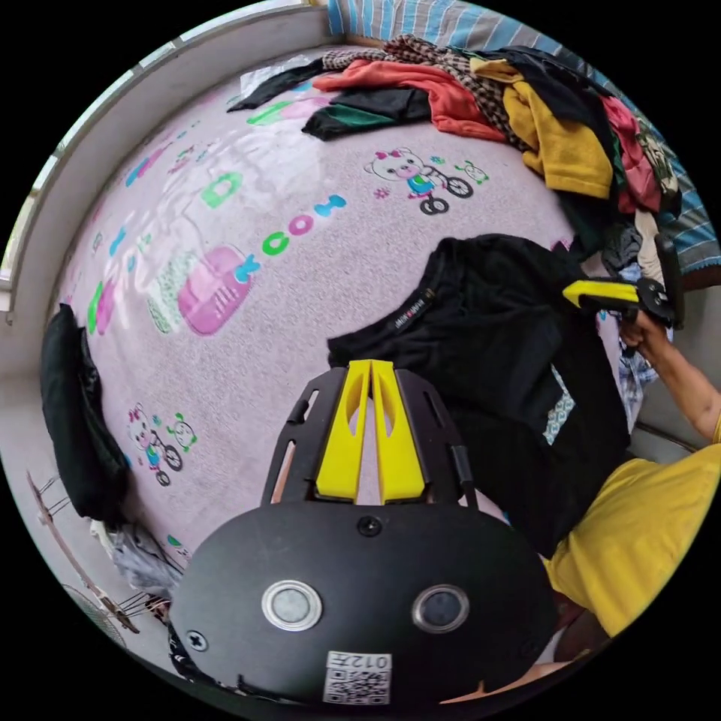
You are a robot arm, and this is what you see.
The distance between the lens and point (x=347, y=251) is 35cm.
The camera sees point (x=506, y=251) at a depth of 34cm.
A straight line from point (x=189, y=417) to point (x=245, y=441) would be 15cm long.
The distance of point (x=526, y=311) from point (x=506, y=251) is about 13cm.
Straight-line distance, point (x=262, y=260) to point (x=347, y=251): 17cm.
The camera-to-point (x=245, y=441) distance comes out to 35cm.
